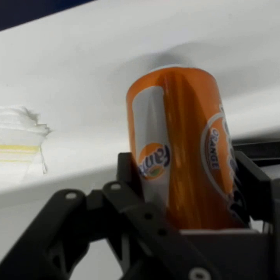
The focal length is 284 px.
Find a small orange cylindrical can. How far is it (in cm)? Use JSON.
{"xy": [184, 128], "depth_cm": 13.9}
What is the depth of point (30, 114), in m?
0.219
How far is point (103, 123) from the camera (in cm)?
25.2
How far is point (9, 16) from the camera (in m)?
0.146
